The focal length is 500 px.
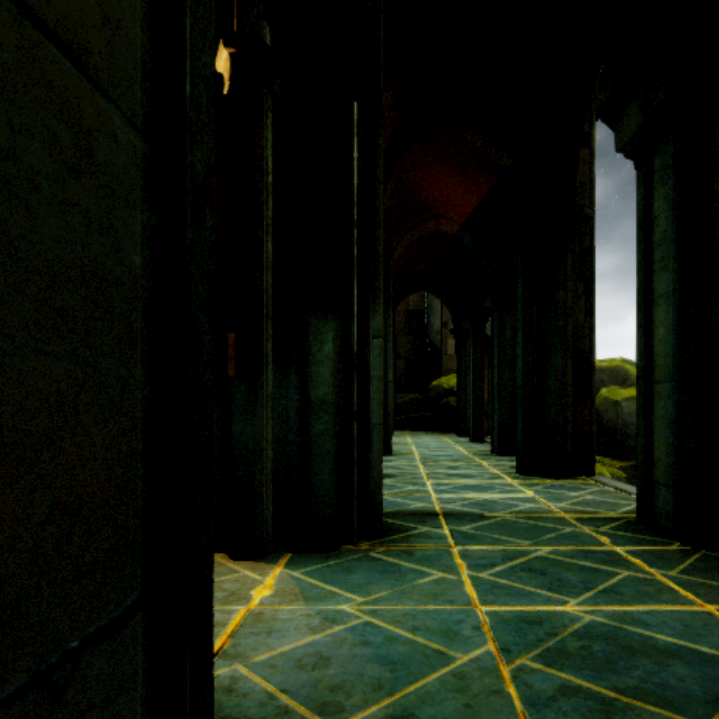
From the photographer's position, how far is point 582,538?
315 centimetres

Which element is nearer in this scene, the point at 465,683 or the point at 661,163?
the point at 465,683

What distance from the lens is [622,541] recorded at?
122 inches

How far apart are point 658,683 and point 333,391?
217 cm

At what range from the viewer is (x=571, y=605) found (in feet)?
6.79

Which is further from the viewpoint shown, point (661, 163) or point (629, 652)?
point (661, 163)

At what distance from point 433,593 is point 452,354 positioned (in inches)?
754

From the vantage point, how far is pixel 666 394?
131 inches

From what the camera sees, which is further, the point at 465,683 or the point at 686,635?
the point at 686,635

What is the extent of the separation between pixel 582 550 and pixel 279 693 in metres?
2.16

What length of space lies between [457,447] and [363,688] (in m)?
9.65

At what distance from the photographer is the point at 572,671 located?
1532 millimetres

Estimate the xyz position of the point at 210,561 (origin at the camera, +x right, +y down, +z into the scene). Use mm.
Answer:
(-280, 385, 937)

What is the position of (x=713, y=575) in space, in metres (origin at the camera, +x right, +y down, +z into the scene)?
(1.86, 1.14, 2.39)

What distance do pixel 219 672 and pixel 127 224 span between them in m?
1.51

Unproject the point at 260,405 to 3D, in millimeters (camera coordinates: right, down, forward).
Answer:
(-572, 281, 2971)

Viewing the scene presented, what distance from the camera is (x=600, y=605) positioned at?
6.75ft

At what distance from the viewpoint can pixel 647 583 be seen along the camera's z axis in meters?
2.31

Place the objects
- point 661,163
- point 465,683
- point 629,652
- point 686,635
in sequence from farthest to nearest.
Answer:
point 661,163 > point 686,635 > point 629,652 > point 465,683

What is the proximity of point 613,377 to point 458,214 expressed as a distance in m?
10.0

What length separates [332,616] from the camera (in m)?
2.02

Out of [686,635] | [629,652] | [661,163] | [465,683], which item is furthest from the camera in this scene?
[661,163]

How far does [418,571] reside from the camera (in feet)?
8.51
